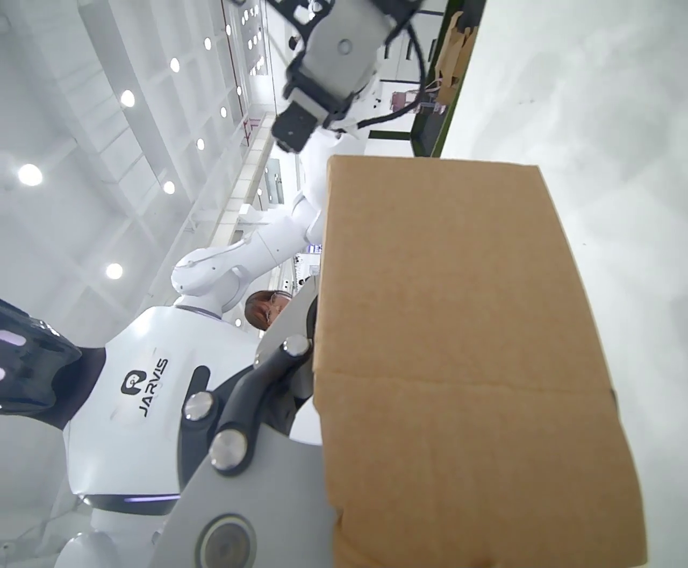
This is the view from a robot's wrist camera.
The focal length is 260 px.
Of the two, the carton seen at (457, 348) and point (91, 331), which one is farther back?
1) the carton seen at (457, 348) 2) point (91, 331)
2
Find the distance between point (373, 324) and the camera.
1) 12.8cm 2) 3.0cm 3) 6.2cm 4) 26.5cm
3
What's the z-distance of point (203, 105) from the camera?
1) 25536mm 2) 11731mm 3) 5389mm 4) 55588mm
3
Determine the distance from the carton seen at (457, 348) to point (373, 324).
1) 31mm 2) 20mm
2
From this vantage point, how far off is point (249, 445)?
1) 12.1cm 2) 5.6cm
2
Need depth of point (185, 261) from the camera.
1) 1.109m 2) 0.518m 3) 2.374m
2
